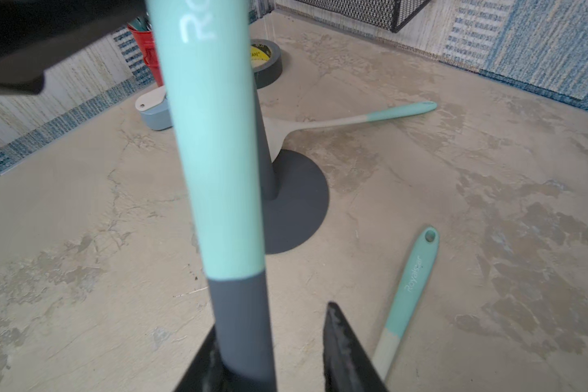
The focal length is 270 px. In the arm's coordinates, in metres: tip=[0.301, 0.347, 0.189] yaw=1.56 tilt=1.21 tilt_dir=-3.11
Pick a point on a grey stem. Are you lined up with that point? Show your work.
Grey stem: pixel (242, 327)
Spot straight below the gripper: (283, 324)
Error right in the image ≈ -0.005 m
Error up in the image ≈ -0.010 m
Image right, in the arm's axes = (cos(yaw), sin(yaw)) = (cos(1.56), sin(1.56)) = (0.011, 1.000)
Image up, in the arm's axes = (-sin(yaw), cos(yaw)) = (-1.000, 0.011)
Move = error right × image right + error up × image up = -0.005 × (0.011, 1.000) + (-0.010) × (-1.000, 0.011) = (0.010, -0.005) m
Goal = tip + move = (0.301, 0.347) + (0.010, -0.005) = (0.311, 0.342) m
Distance to move = √(0.010² + (-0.005)²) = 0.011 m
Lined up (within 0.02 m)? 0.011 < 0.02, so yes
